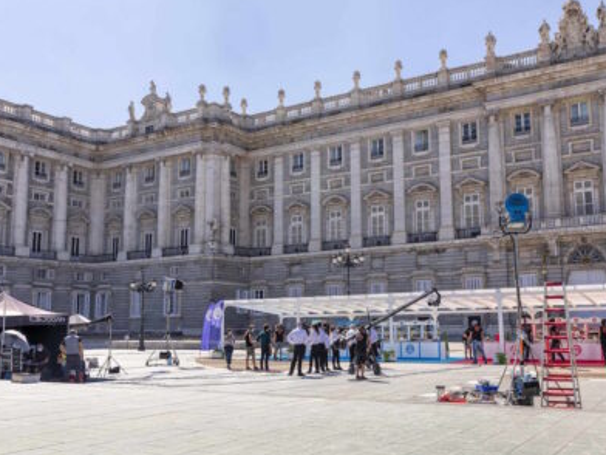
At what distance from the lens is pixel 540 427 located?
9572mm

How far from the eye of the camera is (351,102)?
48729 mm

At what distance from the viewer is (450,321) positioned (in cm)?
4125

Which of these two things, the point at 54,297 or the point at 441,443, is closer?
the point at 441,443

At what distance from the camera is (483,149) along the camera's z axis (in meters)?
42.4

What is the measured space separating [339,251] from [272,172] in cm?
983

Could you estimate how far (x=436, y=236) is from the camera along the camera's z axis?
4328 cm

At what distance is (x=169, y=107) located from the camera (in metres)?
57.6

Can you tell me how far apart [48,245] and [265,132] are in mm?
20171

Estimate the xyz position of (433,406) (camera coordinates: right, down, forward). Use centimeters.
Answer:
(253, 346, 1235)

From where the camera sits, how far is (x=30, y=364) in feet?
68.1

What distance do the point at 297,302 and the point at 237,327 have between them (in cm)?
1886

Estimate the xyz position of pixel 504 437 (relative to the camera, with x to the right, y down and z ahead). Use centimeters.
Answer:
(283, 294, 886)

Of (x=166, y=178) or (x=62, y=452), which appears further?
(x=166, y=178)

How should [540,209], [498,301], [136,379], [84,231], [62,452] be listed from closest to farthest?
[62,452], [136,379], [498,301], [540,209], [84,231]

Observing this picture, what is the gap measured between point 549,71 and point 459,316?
16239mm

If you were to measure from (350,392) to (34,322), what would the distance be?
11.0 meters

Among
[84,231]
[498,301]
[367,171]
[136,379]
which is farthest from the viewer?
[84,231]

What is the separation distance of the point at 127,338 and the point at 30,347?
87.6ft

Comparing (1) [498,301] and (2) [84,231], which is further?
(2) [84,231]

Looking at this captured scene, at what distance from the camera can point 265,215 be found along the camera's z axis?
52.5 metres

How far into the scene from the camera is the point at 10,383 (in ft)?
63.9

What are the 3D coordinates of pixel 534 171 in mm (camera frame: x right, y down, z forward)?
(14551, -3560, 40090)
